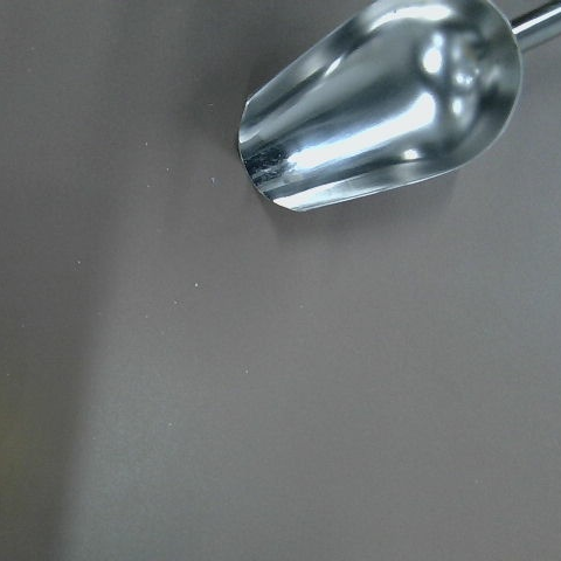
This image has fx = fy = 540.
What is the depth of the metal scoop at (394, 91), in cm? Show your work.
Actual span ≈ 15.0 cm
Opposite edges: (238, 132), (521, 59)
Span in the image = √((521 − 238)² + (132 − 59)²) = 292 px
Distance = focal length × actual span ÷ span in the image = 540 × 15.0 ÷ 292 = 27.7 cm
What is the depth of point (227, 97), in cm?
31.8
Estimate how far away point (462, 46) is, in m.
0.291
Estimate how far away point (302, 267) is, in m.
0.329
